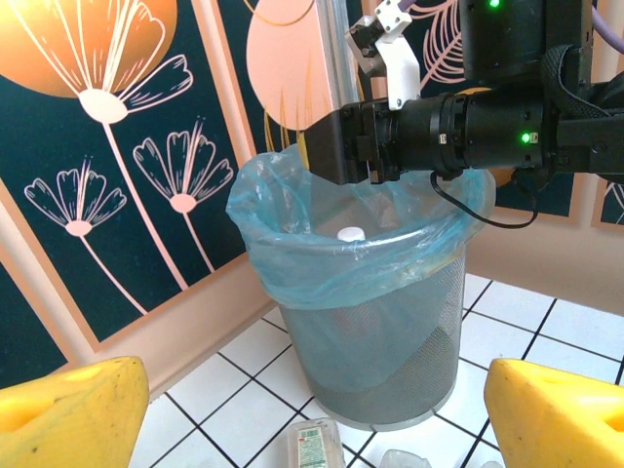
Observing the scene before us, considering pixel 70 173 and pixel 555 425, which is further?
pixel 70 173

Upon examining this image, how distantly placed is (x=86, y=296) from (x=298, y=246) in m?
0.357

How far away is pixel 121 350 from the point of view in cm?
57.2

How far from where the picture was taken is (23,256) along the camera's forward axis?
46.2cm

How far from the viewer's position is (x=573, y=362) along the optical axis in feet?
1.648

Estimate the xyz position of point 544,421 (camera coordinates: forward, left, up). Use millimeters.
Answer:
(72, -44, -35)

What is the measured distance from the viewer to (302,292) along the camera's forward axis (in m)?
0.359

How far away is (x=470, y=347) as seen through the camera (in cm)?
55.7

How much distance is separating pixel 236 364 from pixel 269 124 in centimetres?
41.1

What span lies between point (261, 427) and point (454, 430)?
0.242 meters

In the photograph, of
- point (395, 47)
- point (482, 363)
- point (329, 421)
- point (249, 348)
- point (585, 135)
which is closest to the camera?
point (585, 135)

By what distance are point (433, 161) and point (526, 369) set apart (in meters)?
0.227

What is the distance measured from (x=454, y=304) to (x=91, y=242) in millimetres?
464

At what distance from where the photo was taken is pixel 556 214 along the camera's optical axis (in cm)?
61.8

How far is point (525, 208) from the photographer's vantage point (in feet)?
2.128

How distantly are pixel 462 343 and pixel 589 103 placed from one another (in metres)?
0.428

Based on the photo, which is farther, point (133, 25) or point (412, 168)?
point (133, 25)

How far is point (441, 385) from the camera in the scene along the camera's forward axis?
1.514ft

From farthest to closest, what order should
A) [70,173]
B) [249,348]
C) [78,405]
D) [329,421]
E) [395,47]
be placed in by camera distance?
1. [249,348]
2. [70,173]
3. [329,421]
4. [395,47]
5. [78,405]

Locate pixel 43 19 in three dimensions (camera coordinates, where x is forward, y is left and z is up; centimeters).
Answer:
(42.9, 29.9, 24.3)

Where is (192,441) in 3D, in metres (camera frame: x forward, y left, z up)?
(0.508, 0.156, -0.272)

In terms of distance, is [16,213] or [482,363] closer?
[16,213]

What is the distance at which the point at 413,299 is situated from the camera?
1.175ft
